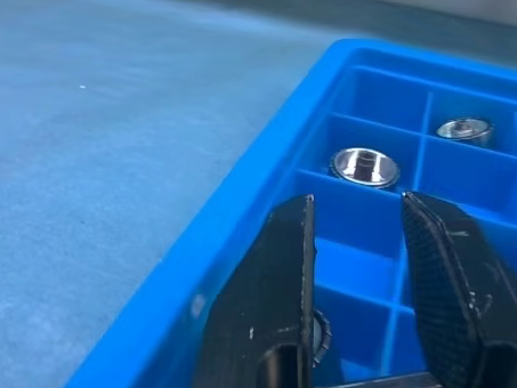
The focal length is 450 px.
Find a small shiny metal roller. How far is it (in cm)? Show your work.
Location: (360, 166)
Edges: (331, 160), (398, 173)
Size in the image = sqrt((398 - 331)**2 + (173 - 160)**2) = 68 px
Actual size ~ 3.2 cm
Distance = focal length * actual size / size in the image = 450 * 3.2 / 68 = 21.2 cm
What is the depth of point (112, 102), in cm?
29.8
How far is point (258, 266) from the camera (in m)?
0.07
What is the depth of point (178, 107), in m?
0.30
